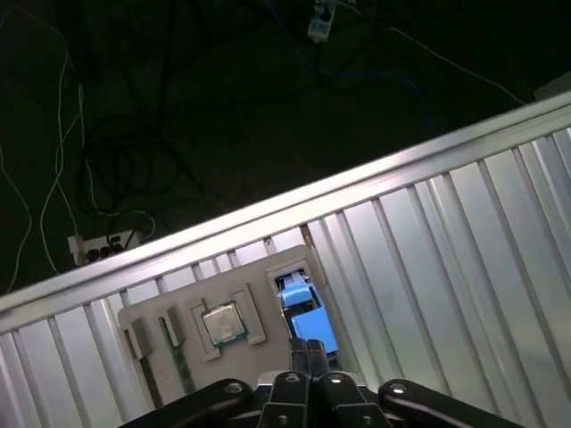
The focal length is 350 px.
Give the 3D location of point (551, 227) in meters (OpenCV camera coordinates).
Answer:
(0.282, 0.010, 0.369)

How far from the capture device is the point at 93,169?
120.5cm

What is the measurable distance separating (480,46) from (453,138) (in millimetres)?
1138

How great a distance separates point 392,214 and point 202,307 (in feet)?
0.703

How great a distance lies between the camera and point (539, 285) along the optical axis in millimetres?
367

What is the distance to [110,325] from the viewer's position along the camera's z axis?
0.362 meters

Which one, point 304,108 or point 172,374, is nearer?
point 172,374

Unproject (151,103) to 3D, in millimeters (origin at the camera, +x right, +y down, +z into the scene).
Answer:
(-463, -396, 1209)

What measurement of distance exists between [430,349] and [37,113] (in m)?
1.416

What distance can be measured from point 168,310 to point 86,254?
99.6 centimetres

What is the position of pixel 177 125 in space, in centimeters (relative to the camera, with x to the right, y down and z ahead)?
(-37.2, -32.1, 120.7)

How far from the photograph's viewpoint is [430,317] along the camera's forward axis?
364mm

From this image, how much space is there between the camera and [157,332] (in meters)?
0.349

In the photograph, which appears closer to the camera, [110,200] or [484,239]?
[484,239]

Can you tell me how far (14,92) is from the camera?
3.991ft

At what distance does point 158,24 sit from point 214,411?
1.397 metres

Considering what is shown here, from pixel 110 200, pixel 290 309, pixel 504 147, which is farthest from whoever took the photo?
pixel 110 200

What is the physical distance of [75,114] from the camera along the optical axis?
121.0cm

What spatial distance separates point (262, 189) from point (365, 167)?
85.1cm

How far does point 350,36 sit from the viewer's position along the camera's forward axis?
122.7cm

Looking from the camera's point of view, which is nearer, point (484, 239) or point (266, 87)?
point (484, 239)

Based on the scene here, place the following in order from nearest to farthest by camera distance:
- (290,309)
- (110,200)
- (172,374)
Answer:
(290,309) < (172,374) < (110,200)

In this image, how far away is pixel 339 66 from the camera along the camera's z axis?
1.224 m
